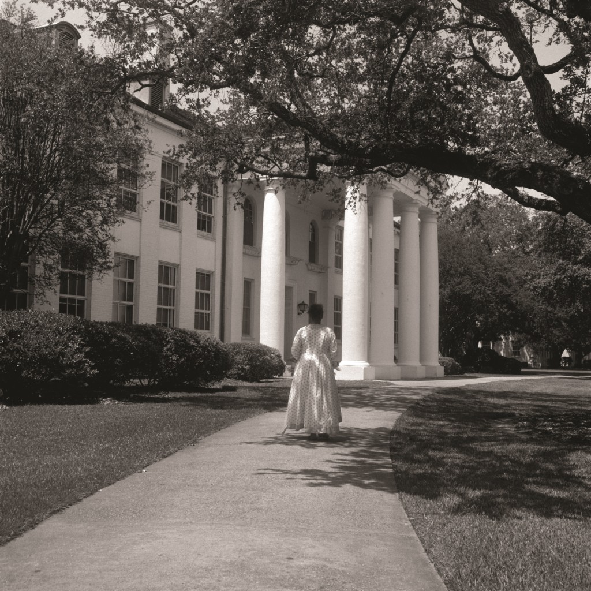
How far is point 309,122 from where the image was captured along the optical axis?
11.2m

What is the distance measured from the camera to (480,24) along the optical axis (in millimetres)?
12414

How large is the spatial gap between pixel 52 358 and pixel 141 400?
207 cm

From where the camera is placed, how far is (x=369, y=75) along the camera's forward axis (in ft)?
43.0

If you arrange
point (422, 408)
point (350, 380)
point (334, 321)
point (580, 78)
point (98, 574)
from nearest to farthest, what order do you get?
1. point (98, 574)
2. point (580, 78)
3. point (422, 408)
4. point (350, 380)
5. point (334, 321)

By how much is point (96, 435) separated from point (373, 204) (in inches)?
757

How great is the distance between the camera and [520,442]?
9977mm

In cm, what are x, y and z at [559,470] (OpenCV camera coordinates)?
(286, 190, 788)

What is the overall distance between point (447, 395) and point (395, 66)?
9512mm

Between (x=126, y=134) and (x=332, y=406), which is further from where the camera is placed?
(x=126, y=134)

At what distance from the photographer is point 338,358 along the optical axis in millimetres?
32312

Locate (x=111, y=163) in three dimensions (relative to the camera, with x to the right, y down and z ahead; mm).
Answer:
(-3850, -2753, 15195)

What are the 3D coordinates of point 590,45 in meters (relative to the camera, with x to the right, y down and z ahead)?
(4.34, -3.68, 10.70)

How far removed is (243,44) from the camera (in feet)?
34.9

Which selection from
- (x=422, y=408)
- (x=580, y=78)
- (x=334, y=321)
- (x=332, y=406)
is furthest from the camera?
(x=334, y=321)

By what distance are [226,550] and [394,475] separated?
3087 millimetres

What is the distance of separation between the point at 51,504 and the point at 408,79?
9.96m

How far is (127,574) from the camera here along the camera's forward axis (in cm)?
396

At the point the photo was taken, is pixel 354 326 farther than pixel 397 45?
Yes

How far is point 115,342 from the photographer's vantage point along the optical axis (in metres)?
15.1

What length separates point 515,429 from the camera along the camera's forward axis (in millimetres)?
11734

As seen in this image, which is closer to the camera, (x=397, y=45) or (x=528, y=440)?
(x=528, y=440)

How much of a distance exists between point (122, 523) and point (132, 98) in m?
14.6
